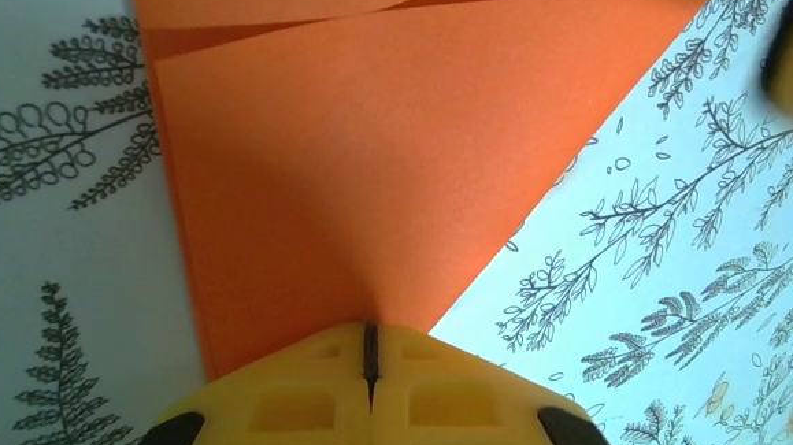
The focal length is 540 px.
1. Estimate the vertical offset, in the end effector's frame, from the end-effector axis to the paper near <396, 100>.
Up by 0.04 m
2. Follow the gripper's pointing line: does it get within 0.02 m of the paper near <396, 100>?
No
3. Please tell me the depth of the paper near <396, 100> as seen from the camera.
0.08 m
